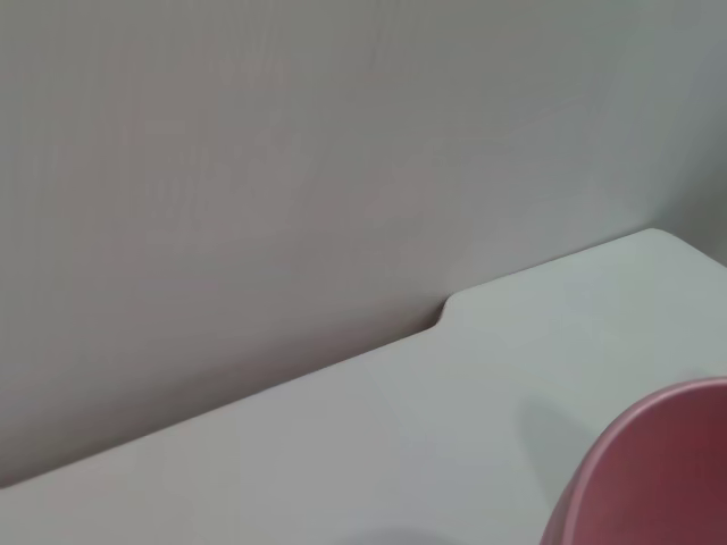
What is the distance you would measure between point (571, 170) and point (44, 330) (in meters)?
0.421

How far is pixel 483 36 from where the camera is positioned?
1.274 feet

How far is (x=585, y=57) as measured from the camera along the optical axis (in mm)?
474

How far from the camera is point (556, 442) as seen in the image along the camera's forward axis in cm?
44.1

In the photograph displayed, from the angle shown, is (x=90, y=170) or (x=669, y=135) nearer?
(x=90, y=170)

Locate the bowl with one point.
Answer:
(665,477)

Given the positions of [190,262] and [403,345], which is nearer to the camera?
[190,262]

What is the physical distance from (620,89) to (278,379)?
0.341 meters

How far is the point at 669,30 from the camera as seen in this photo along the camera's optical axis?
531 millimetres

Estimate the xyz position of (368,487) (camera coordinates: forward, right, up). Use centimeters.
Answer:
(37.1, 0.7, -11.4)

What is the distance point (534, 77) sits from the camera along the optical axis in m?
0.448

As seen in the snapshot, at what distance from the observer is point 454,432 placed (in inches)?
16.69

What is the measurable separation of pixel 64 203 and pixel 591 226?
52.0 cm

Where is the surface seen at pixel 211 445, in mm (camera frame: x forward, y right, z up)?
(368, -76, -90)

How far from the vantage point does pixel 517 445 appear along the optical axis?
429mm

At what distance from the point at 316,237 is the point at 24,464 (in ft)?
0.627

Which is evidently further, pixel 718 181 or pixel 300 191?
pixel 718 181

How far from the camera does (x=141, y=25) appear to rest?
10.04 inches
